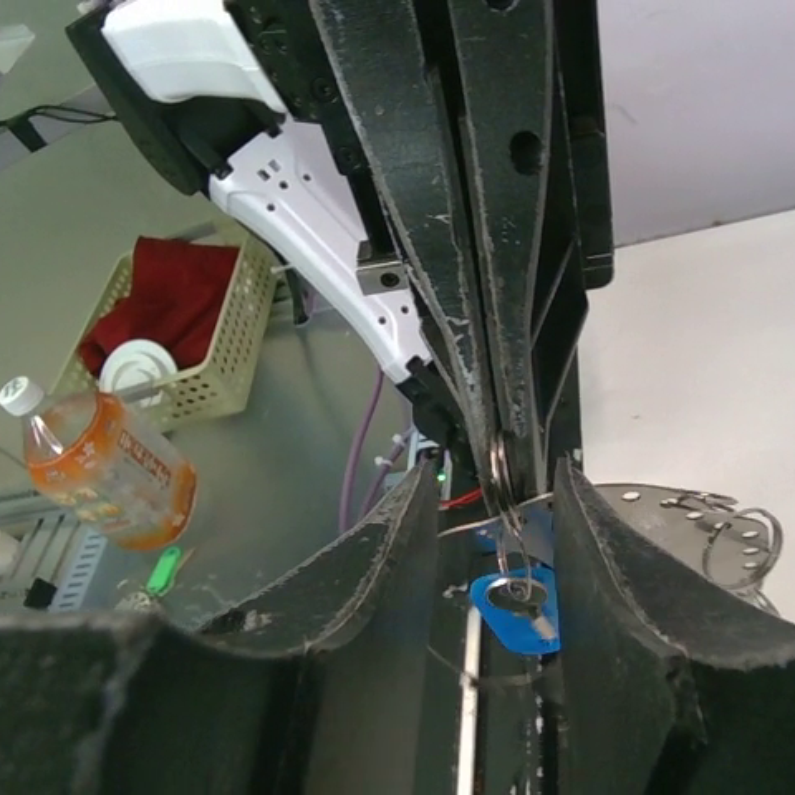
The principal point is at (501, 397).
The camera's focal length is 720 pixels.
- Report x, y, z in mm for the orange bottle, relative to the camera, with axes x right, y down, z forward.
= [-342, 61, 615]
